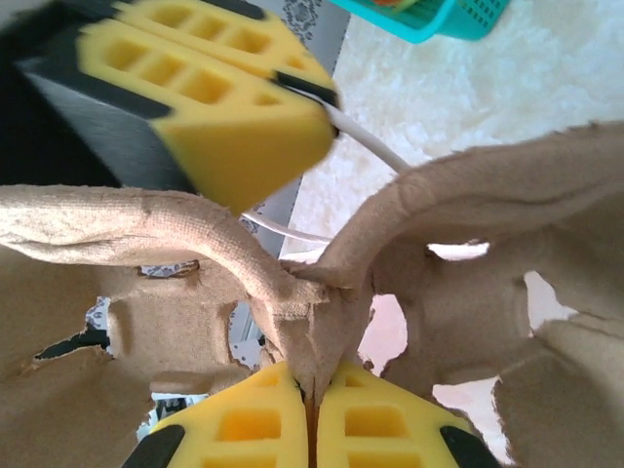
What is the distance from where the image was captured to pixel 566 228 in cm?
9.8

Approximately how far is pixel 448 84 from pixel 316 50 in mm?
336

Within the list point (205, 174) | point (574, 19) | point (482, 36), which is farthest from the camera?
point (482, 36)

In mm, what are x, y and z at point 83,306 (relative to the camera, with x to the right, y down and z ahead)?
(-68, 20, 114)

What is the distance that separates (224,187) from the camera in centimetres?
9.7

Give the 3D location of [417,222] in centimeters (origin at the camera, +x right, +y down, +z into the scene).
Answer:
(2.2, -0.3, 8.2)

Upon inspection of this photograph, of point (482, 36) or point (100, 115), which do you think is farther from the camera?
point (482, 36)

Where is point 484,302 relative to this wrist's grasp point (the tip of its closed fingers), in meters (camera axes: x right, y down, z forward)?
(0.049, -0.017, 0.017)

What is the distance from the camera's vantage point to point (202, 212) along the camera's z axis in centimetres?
7.1

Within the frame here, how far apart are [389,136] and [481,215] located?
509 millimetres

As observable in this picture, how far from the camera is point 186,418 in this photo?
65mm

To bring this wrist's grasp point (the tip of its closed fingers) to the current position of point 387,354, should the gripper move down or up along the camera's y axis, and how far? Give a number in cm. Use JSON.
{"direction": "down", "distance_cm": 12.1}

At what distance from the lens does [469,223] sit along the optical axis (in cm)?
8.7

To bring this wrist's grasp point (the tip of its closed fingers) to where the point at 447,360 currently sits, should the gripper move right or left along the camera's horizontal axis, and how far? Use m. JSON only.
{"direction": "right", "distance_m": 0.040}

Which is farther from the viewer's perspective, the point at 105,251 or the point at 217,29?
the point at 217,29

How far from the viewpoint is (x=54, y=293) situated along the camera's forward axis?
0.10 m

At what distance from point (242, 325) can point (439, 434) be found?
0.84 metres

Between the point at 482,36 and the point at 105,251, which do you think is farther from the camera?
the point at 482,36

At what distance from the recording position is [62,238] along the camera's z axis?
0.08 meters

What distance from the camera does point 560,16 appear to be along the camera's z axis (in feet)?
1.25

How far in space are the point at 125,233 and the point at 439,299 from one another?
0.273 feet

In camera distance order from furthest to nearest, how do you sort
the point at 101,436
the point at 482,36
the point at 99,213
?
the point at 482,36 > the point at 101,436 > the point at 99,213

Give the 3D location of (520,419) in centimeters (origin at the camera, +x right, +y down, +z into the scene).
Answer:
(6.1, 5.4, 11.2)

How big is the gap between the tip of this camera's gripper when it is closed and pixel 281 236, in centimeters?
75.2

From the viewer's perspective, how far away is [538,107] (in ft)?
1.27

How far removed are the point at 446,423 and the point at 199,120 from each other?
0.252ft

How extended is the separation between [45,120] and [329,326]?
9.6 cm
